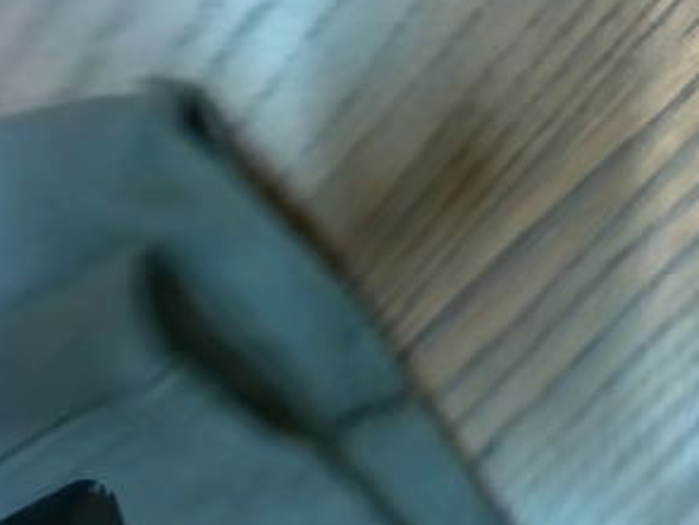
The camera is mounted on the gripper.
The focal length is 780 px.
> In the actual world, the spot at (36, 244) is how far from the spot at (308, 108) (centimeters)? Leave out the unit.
5.9
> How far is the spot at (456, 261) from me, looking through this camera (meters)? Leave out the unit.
0.157
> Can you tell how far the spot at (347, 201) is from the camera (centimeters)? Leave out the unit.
15.6
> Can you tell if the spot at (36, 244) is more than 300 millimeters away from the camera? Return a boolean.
false
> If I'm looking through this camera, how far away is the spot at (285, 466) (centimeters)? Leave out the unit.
16.9
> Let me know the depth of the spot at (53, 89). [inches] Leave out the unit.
6.1
